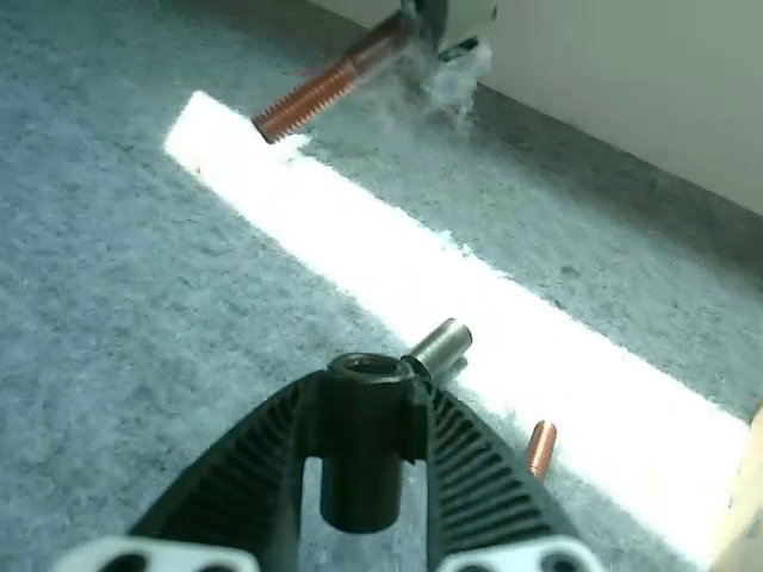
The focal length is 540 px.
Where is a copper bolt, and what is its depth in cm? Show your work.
Pixel: (388, 38)
Opposite edges: (262, 134), (410, 23)
Apparent span = √((410 − 262)² + (134 − 23)²) = 185 px
Physical span ≈ 4.6 cm
Depth = focal length × physical span ÷ apparent span = 540 × 4.6 ÷ 185 = 13.4 cm
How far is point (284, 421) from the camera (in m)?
0.11
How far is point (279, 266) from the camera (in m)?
0.28
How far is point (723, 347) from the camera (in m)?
0.29
